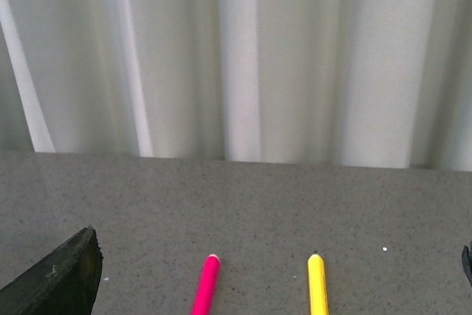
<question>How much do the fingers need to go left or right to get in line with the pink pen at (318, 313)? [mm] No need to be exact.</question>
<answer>56 millimetres right</answer>
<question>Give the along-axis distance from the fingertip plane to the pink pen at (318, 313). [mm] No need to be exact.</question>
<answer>Around 197 millimetres</answer>
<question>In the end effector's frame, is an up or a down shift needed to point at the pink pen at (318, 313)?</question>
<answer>Down</answer>
